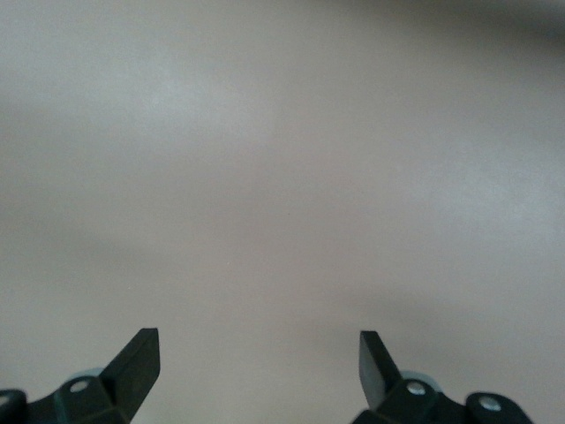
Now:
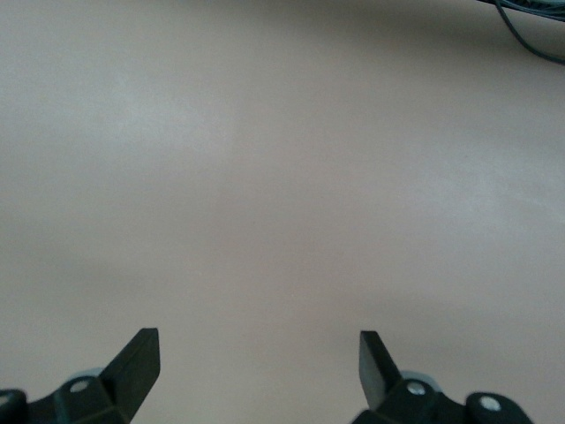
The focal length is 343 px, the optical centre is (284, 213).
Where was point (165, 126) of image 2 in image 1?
[202, 105]
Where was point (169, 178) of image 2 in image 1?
[202, 160]
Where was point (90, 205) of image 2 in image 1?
[118, 182]
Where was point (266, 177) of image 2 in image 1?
[305, 167]
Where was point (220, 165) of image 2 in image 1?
[257, 150]
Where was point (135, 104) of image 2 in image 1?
[172, 79]
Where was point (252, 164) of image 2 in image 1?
[292, 152]
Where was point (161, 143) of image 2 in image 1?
[196, 122]
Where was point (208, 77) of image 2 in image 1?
[252, 55]
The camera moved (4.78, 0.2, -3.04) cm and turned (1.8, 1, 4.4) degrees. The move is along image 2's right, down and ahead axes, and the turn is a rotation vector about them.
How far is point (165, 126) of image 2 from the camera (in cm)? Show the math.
Same point in image 1: (202, 105)
Lens distortion: small
With the camera's turn undone = (202, 105) rotated by (-1.8, -1, -4.4) degrees = (189, 123)
Parallax in x = 189 - 165 = 24 px
Pixels from centre = 189 - 284 = -95 px
Depth = (focal length * move right - pixels from centre * move ahead) / parallax = (343 * 4.78 - (-95) * (-3.04)) / 24 = (1639.54 - 288.8) / 24 = 1350.74 / 24 = 56.3 cm
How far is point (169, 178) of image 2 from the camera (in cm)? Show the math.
Same point in image 1: (202, 160)
Lens distortion: small
With the camera's turn undone = (202, 160) rotated by (-1.8, -1, -4.4) degrees = (193, 177)
Parallax in x = 193 - 169 = 24 px
Pixels from centre = 193 - 284 = -91 px
Depth = (focal length * move right - pixels from centre * move ahead) / parallax = (343 * 4.78 - (-91) * (-3.04)) / 24 = (1639.54 - 276.64) / 24 = 1362.9 / 24 = 56.8 cm
